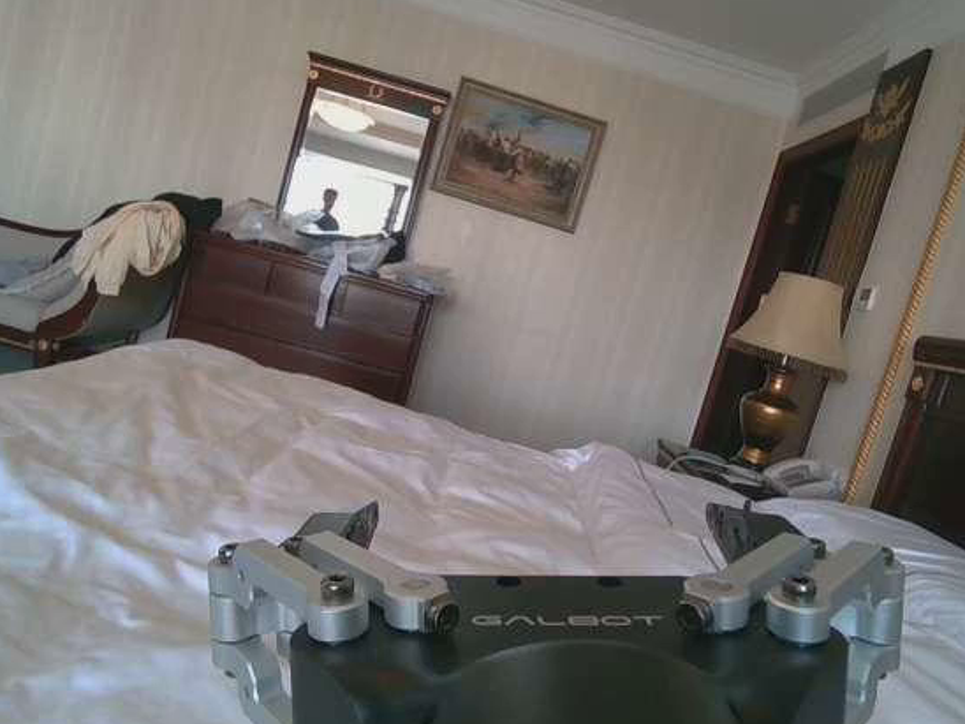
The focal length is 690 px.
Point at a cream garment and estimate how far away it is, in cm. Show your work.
Position in the image: (139, 236)
Edge pixels: (78, 275), (180, 216)
Span in the image = √((180 − 78)² + (275 − 216)²) = 118 px
Physical span ≈ 48.8 cm
Distance from the camera = focal length × physical span ÷ span in the image = 690 × 48.8 ÷ 118 = 285.4 cm
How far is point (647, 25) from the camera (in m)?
3.594
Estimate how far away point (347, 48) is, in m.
3.618
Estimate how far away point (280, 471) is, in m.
1.090
